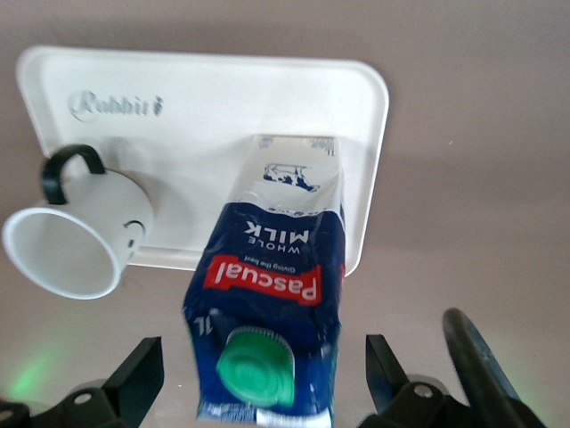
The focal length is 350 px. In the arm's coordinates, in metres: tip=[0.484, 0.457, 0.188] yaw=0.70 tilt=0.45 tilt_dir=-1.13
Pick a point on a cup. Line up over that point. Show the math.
Cup: pixel (74, 241)
Spot straight below the gripper: (264, 341)
Gap right in the picture ≈ -0.208 m
Gap up in the picture ≈ -0.053 m, ignoring height (the point only appears above the landing spot because of the viewpoint)
Picture right, in the arm's axes = (cos(yaw), sin(yaw)) = (cos(0.70), sin(0.70)) = (0.765, 0.644)
Picture up, in the arm's axes = (-sin(yaw), cos(yaw)) = (-0.644, 0.765)
Move = gap right × picture right + gap up × picture up = -0.208 × (0.765, 0.644) + (-0.053) × (-0.644, 0.765) = (-0.125, -0.174) m
Target = tip + move = (0.484, 0.457) + (-0.125, -0.174) = (0.359, 0.283) m
Length of the move = √((-0.125)² + (-0.174)²) = 0.214 m
Already lined up (within 0.02 m)? 0.214 ≥ 0.02, so no
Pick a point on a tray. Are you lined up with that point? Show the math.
Tray: pixel (171, 120)
Spot straight below the gripper: (264, 341)
Gap right in the picture ≈ -0.112 m
Gap up in the picture ≈ 0.049 m
Picture right, in the arm's axes = (cos(yaw), sin(yaw)) = (cos(0.70), sin(0.70)) = (0.765, 0.644)
Picture up, in the arm's axes = (-sin(yaw), cos(yaw)) = (-0.644, 0.765)
Move = gap right × picture right + gap up × picture up = -0.112 × (0.765, 0.644) + 0.049 × (-0.644, 0.765) = (-0.117, -0.035) m
Target = tip + move = (0.484, 0.457) + (-0.117, -0.035) = (0.367, 0.422) m
Length of the move = √((-0.117)² + (-0.035)²) = 0.122 m
Lined up (within 0.02 m)? 0.122 ≥ 0.02, so no
